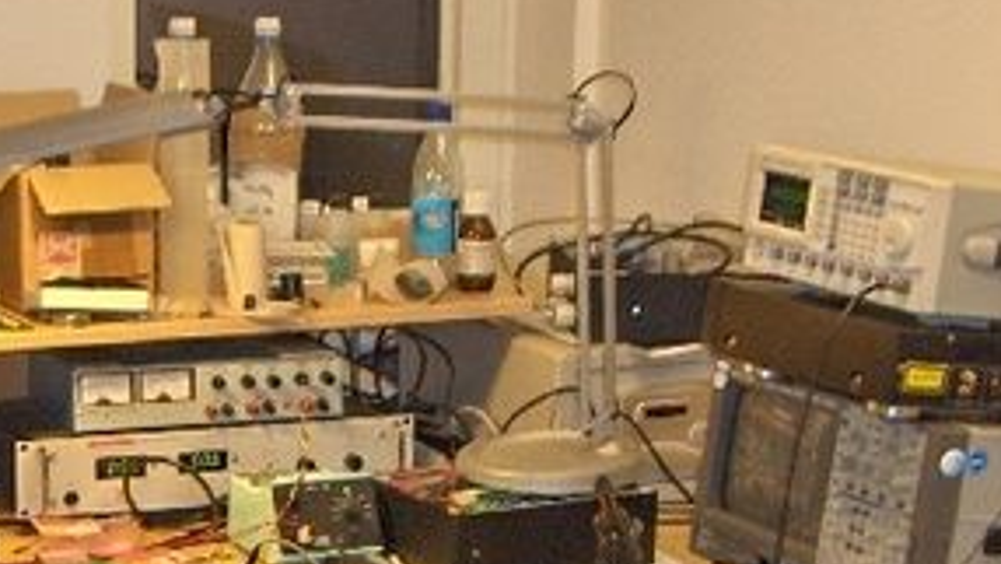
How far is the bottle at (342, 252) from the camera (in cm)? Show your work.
Edges: (338, 204), (346, 300)
True span ≈ 11.4 cm
Span in pixels = √((346 − 338)² + (300 − 204)²) = 96 px
Focal length ≈ 2860 px
Distance from the camera = focal length × true span / span in pixels = 2860 × 11.4 / 96 = 339.6 cm
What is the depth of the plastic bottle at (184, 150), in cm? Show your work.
Edges: (184, 15), (190, 311)
True span ≈ 33.7 cm
Span in pixels = √((190 − 184)² + (311 − 15)²) = 296 px
Distance from the camera = focal length × true span / span in pixels = 2860 × 33.7 / 296 = 325.6 cm
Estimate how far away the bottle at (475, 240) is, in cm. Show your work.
Edges: (484, 189), (475, 292)
True span ≈ 12.5 cm
Span in pixels = √((484 − 475)² + (292 − 189)²) = 103 px
Distance from the camera = focal length × true span / span in pixels = 2860 × 12.5 / 103 = 347.1 cm
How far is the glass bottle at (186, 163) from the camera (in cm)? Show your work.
Edges: (184, 15), (190, 311)
True span ≈ 33.7 cm
Span in pixels = √((190 − 184)² + (311 − 15)²) = 296 px
Distance from the camera = focal length × true span / span in pixels = 2860 × 33.7 / 296 = 325.6 cm
